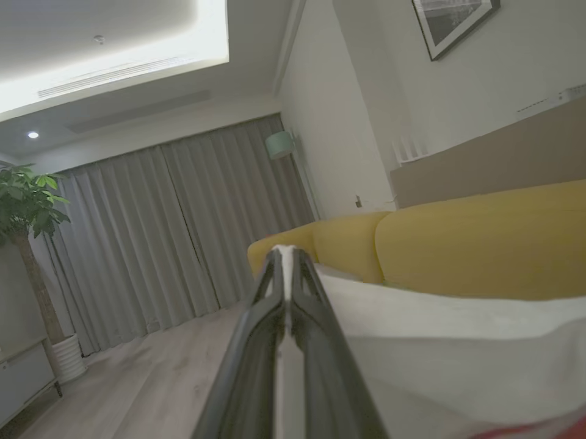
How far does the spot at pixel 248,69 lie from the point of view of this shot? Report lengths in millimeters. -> 3115 mm
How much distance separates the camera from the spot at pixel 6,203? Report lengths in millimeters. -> 2290 mm
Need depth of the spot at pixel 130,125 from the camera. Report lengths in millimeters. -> 3401 mm
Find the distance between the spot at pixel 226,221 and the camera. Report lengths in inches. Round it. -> 141 in
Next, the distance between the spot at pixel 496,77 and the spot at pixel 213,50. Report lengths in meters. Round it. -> 2.37 m
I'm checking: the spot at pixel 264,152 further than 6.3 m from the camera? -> no
